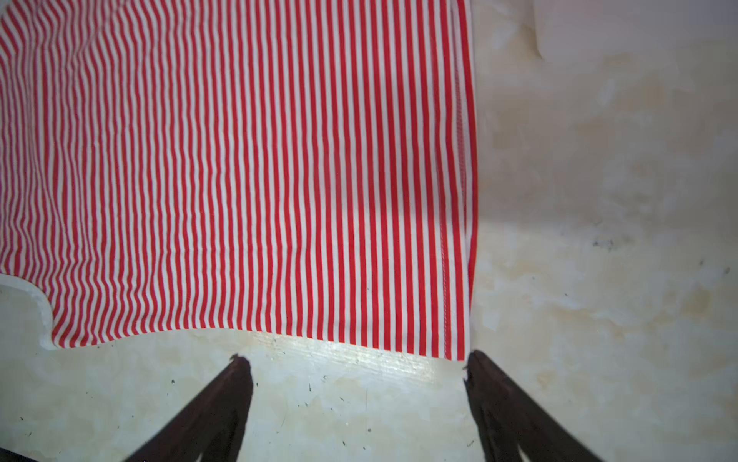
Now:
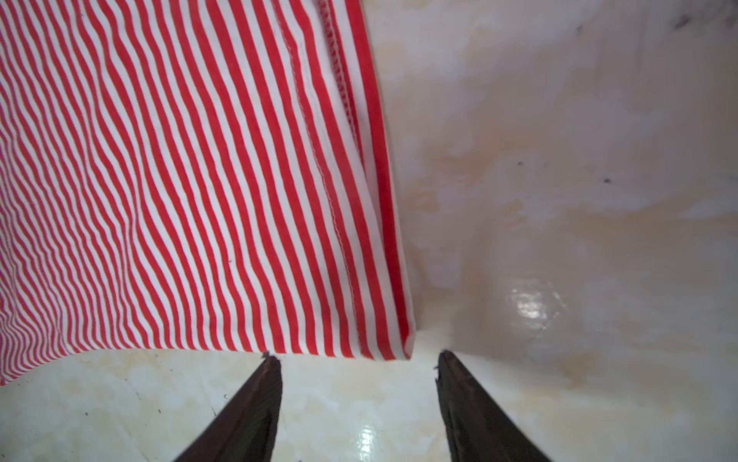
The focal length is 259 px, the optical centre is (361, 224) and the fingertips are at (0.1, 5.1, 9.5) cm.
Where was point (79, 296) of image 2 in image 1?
[223, 285]
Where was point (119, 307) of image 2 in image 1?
[263, 300]
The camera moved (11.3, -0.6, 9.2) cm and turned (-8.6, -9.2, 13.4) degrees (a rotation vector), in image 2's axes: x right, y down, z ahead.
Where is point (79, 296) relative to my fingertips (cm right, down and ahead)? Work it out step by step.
Same point in image 1: (223, 285)
Lens distortion: small
Corrected for the turn = (223, 285) rotated by (8.6, 9.2, -13.4) degrees = (287, 266)
Shift in x = 287 − 79 = 208 px
Pixels from centre = 287 − 361 = -74 px
Depth = (focal length × move right − pixels from centre × move ahead) ÷ shift = (259 × 11.3 − (-74) × 9.2) ÷ 208 = (2926.7 − (-680.8)) ÷ 208 = 3607.5 ÷ 208 = 17.3 cm
Right of the camera ≈ -18.9 cm
Down from the camera ≈ 4.6 cm
From the fingertips = (right, down, depth) − fingertips = (-18.9, 4.6, 17.3) − (0.1, 5.1, 9.5) = (-19.0, -0.5, 7.8) cm
If I closed now, would that point be between the fingertips? no
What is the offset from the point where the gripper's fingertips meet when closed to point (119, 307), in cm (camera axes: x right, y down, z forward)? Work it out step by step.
Same point in image 1: (263, 300)
Lens distortion: small
Corrected for the turn = (263, 300) rotated by (8.6, 9.2, -13.4) degrees = (325, 272)
Shift in x = 325 − 119 = 206 px
Pixels from centre = 325 − 361 = -36 px
Depth = (focal length × move right − pixels from centre × move ahead) ÷ shift = (259 × 11.3 − (-36) × 9.2) ÷ 206 = (2926.7 − (-331.2)) ÷ 206 = 3257.9 ÷ 206 = 15.8 cm
Right of the camera ≈ -14.8 cm
Down from the camera ≈ 4.7 cm
From the fingertips = (right, down, depth) − fingertips = (-14.8, 4.7, 15.8) − (0.1, 5.1, 9.5) = (-14.9, -0.4, 6.3) cm
If I closed now, would that point be between the fingertips? no
